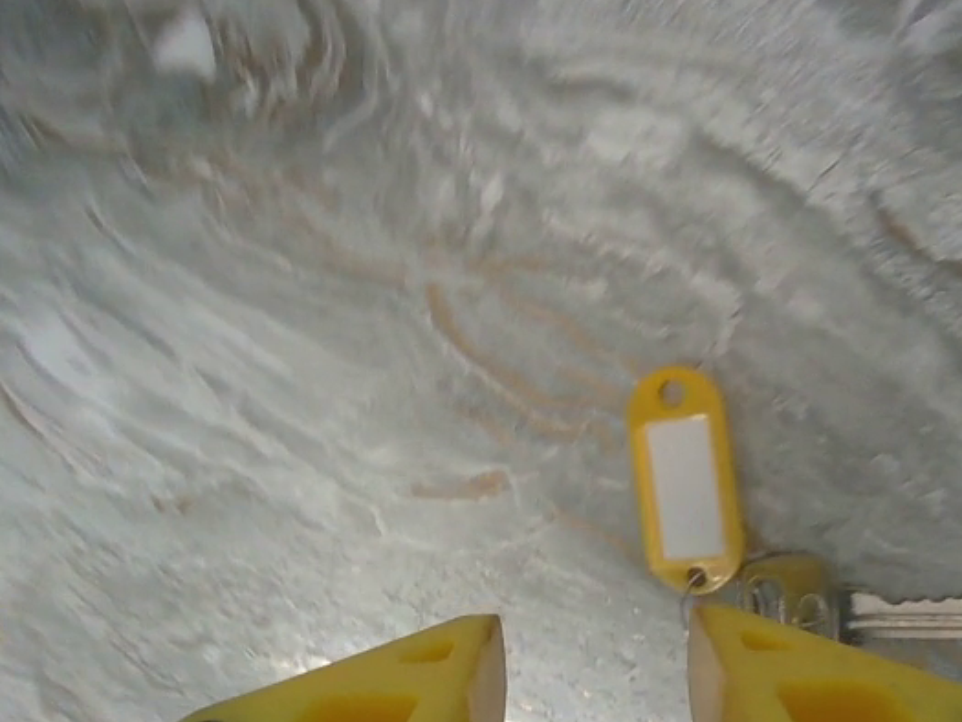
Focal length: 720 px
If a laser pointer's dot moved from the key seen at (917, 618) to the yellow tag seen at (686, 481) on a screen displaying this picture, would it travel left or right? left
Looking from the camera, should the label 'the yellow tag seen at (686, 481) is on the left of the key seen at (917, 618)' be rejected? no
